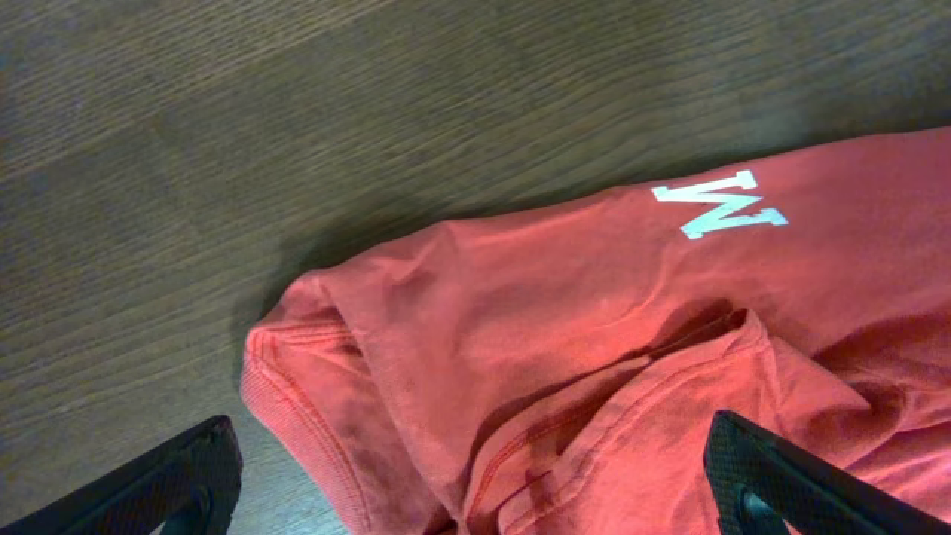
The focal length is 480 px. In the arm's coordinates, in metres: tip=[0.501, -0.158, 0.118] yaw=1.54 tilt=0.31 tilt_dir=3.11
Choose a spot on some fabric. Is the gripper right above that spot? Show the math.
Fabric: at (494, 370)
Where the gripper would land: (474, 310)
Error right in the picture ≈ 0.008 m
Error up in the picture ≈ -0.027 m
Picture right, in the arm's axes = (cos(yaw), sin(yaw)) = (cos(1.54), sin(1.54)) = (0.031, 1.000)
Picture up, in the arm's axes = (-sin(yaw), cos(yaw)) = (-1.000, 0.031)
Move = error right × picture right + error up × picture up = 0.008 × (0.031, 1.000) + (-0.027) × (-1.000, 0.031) = (0.027, 0.007) m
New position = tip + move = (0.501, -0.158) + (0.027, 0.007) = (0.528, -0.151) m
Length of the move = √(0.027² + 0.007²) = 0.028 m
Lined up (within 0.02 m)? 0.028 ≥ 0.02, so no
